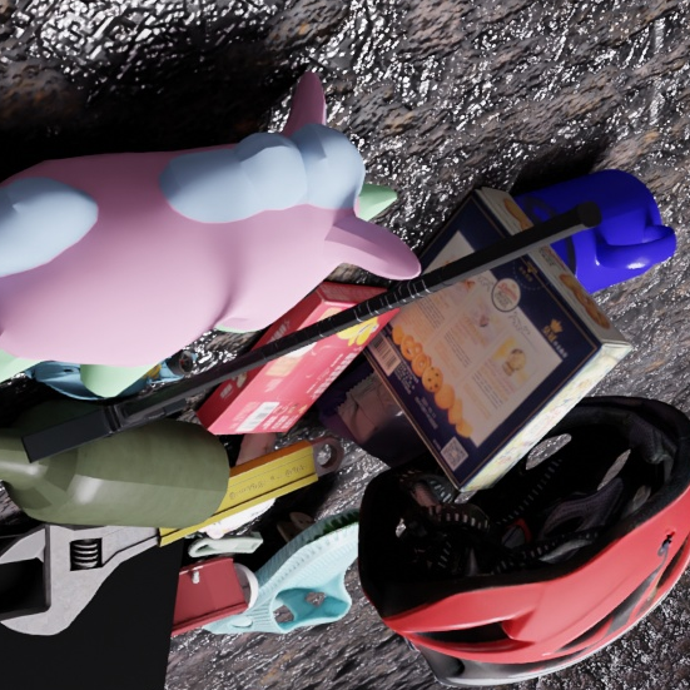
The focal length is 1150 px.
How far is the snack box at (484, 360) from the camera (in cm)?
76.1
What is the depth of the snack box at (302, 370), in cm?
78.0
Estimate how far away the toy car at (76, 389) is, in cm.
62.9
